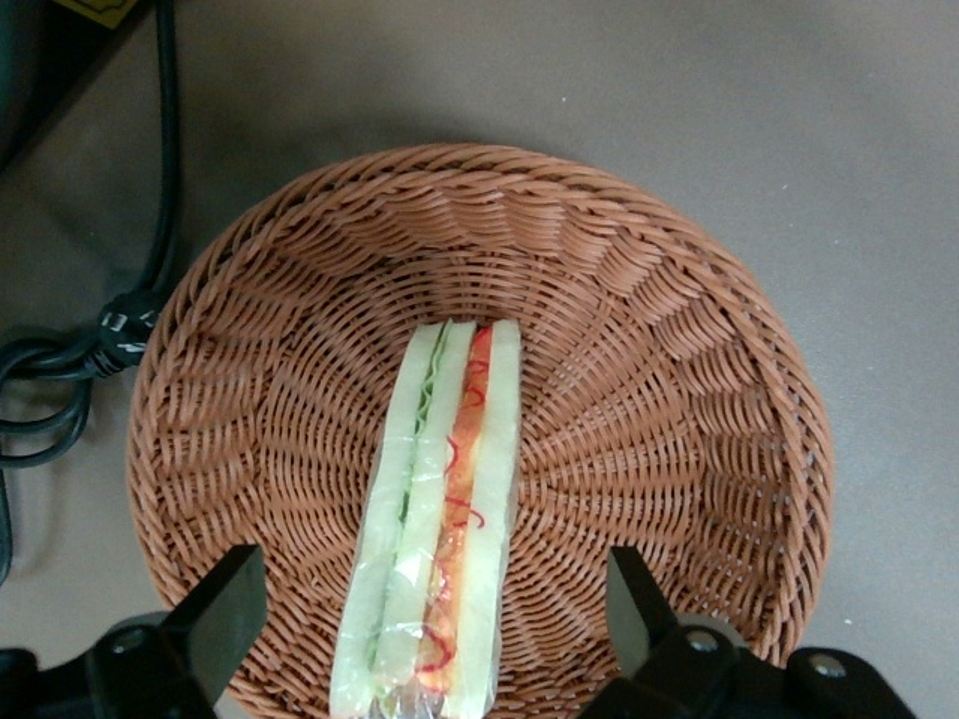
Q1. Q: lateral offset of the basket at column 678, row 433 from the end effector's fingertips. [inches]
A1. 3.9 in right.

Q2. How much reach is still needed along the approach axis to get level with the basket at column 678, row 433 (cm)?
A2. Estimated 9.9 cm.

